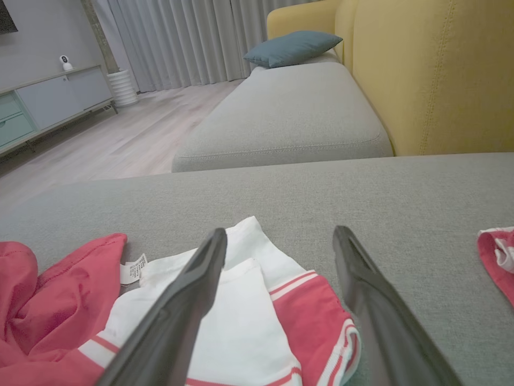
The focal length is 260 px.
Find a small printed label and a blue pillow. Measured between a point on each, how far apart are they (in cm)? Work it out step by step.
Small printed label: at (131, 269), depth ≈ 27.5 cm
Blue pillow: at (300, 46), depth ≈ 149.6 cm
Difference in the image plane ≈ 106.3 cm
Depth difference = 149.6 − 27.5 = 122.1 cm
Total distance = √(difference in the image plane² + depth difference²) = √(106.3² + 122.1²) = 161.9 cm
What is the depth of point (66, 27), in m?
2.559
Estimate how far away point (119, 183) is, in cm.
49.4
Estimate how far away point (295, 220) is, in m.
0.301
